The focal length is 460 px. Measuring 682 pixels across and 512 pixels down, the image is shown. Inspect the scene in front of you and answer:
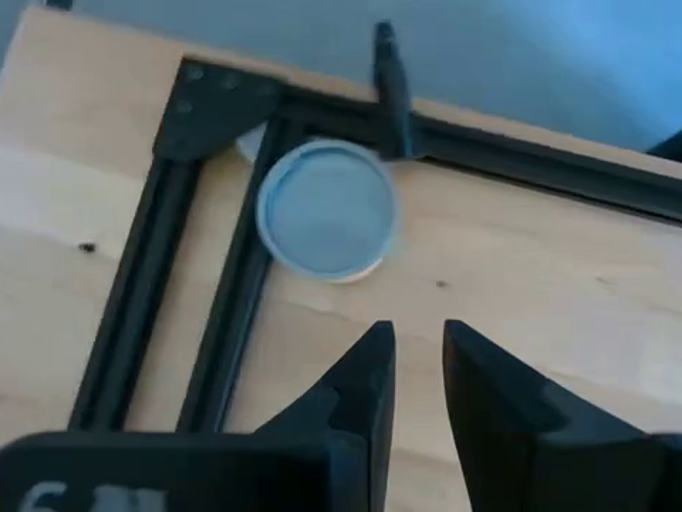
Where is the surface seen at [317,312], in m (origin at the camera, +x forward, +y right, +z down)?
(0.265, -0.013, 0.032)

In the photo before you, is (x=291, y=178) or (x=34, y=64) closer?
(x=291, y=178)

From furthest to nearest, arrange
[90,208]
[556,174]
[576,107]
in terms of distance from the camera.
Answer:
[576,107]
[90,208]
[556,174]

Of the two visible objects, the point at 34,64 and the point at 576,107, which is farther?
the point at 576,107

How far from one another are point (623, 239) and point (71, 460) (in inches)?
11.29

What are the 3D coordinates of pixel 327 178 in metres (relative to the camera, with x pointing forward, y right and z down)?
(0.217, -0.006, -0.036)

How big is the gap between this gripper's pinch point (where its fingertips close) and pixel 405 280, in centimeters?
15.6

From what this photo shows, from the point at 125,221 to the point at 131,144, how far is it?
0.153 feet

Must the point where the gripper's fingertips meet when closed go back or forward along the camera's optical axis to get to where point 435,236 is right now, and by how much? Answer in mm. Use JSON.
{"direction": "forward", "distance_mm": 156}

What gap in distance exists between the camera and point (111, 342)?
0.255 metres

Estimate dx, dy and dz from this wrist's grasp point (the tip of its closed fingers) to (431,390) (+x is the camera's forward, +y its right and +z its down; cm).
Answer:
(14.6, 3.3, 5.5)

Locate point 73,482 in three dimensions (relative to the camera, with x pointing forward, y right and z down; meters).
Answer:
(0.037, -0.021, 0.018)

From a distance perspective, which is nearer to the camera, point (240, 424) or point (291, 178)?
point (291, 178)

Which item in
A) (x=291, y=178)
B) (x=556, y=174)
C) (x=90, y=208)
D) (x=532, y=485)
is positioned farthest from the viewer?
(x=90, y=208)

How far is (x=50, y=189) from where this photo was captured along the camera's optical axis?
0.283 m

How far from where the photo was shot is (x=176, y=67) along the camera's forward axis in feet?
0.937

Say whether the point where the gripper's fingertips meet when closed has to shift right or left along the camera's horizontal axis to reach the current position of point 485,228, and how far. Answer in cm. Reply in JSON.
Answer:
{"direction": "right", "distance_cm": 6.6}

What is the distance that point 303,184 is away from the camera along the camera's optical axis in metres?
0.219

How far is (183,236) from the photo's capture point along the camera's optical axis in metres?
0.272

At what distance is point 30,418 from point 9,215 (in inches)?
4.65

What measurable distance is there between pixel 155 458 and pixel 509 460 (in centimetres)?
4.9

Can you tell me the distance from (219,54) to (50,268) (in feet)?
0.526

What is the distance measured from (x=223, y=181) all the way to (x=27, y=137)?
124 mm

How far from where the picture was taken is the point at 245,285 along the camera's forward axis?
26.0 cm

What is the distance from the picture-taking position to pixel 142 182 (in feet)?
0.905

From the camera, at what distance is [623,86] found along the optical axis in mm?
1085

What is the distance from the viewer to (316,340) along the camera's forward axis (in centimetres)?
26.3
